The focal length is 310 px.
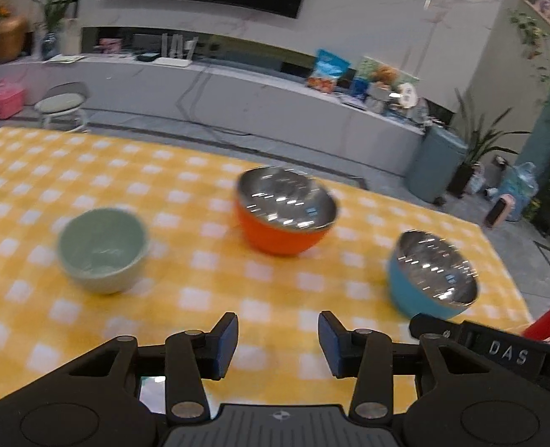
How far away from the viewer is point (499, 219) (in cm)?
156.4

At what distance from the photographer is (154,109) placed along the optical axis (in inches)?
59.87

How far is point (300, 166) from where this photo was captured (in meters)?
1.478

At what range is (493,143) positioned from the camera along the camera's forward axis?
5.698 ft

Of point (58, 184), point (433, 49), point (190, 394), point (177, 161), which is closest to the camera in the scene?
point (190, 394)

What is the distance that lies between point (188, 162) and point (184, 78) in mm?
1177

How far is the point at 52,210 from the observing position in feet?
1.087

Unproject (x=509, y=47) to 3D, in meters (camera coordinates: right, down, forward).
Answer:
(1.509, -1.191, 1.366)

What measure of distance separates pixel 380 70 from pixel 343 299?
64.21 inches

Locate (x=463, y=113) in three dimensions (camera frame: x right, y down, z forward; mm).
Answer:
(1181, -717, 1641)

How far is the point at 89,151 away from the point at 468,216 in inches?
73.45

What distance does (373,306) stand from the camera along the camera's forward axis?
348 millimetres

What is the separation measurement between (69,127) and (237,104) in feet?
2.832

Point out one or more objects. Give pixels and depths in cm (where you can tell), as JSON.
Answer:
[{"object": "yellow checked tablecloth", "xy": [203, 295], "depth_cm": 30.1}, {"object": "long grey counter", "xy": [237, 91], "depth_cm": 147.9}, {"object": "orange steel-lined bowl", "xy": [285, 220]}, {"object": "blue steel-lined bowl", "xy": [431, 272], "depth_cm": 35.9}, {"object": "pale green bowl", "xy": [102, 249], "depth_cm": 29.0}, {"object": "stool", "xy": [60, 105], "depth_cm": 109.3}]

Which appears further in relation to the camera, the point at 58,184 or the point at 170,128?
the point at 170,128

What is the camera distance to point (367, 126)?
5.176 ft

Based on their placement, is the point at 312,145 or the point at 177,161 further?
the point at 312,145

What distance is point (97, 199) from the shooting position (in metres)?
0.369
